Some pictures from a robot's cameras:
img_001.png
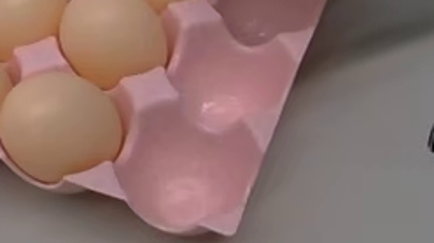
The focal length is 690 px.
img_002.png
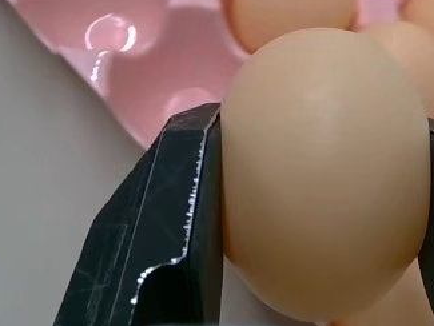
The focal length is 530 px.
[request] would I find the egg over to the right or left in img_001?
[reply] left
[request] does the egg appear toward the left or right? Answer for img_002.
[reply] right
